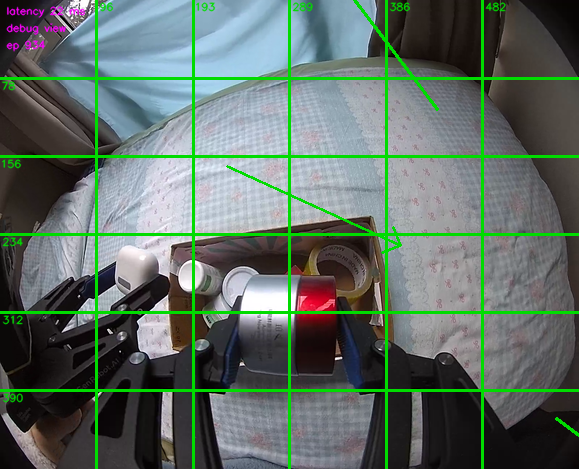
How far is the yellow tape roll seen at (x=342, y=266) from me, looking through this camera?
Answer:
35.0 cm.
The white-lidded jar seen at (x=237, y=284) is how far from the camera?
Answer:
33.5 cm.
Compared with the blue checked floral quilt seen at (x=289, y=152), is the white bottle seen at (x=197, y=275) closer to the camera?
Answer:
Yes.
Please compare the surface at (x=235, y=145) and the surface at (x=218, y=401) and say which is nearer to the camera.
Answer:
The surface at (x=218, y=401).
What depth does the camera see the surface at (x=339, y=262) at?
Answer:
35.2 cm.
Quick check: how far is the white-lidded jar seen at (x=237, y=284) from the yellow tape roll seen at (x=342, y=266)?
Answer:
16.9 cm.
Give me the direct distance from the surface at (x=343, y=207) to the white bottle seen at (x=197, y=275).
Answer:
26.7 cm.
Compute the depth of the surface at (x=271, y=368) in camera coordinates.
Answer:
8.8 cm.
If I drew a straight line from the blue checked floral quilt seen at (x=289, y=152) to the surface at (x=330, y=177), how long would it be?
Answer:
11.1 cm.
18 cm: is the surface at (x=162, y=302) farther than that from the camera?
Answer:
Yes.
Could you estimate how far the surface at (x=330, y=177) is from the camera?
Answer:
39.5 cm.
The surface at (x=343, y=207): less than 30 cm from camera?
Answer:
No.
